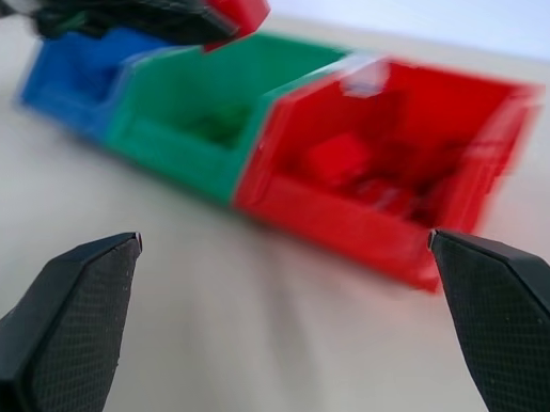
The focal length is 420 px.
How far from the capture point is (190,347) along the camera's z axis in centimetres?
19.3

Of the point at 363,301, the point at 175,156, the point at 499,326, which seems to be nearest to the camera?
the point at 499,326

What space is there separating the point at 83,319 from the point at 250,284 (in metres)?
0.16

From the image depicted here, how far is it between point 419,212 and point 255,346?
0.12 metres

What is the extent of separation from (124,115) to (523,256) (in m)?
0.27

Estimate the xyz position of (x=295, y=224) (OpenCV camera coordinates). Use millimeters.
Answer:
(11, 10, 234)

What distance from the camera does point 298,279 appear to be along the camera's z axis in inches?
9.09

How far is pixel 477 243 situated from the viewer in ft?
0.28

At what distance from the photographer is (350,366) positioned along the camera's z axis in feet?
0.61

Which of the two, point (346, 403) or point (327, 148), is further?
point (327, 148)

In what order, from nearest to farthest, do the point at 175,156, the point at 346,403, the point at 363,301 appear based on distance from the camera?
the point at 346,403
the point at 363,301
the point at 175,156

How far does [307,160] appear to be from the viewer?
0.23 meters

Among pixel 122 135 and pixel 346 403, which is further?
pixel 122 135

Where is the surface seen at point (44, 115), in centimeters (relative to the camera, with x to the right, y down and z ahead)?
(-18.5, -7.3, 33.5)

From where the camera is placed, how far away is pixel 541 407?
0.06m

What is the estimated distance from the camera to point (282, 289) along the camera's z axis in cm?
22.4

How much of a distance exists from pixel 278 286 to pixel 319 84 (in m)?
0.13

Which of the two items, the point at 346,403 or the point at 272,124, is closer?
the point at 346,403

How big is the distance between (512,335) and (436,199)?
0.19 metres

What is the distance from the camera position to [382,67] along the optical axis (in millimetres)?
328

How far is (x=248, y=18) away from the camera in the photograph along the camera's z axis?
200mm

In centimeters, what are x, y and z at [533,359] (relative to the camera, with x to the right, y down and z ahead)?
(4.0, 2.4, 6.6)
